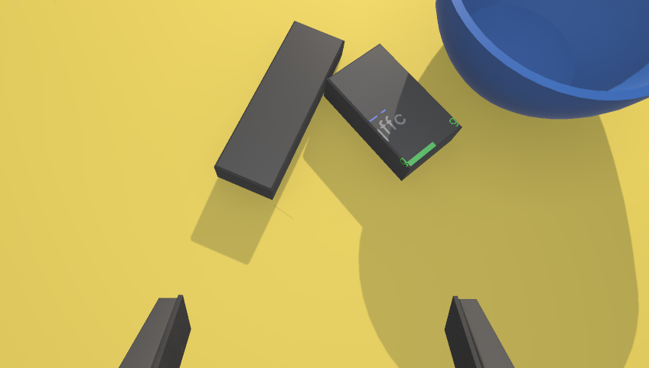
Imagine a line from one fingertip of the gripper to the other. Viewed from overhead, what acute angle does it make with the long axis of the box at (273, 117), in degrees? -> 68°
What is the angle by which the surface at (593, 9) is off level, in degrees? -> 58°
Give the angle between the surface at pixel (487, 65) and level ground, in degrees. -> 84°
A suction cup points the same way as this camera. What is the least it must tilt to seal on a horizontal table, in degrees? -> 21°
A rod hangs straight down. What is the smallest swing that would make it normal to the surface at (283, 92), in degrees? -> 0°
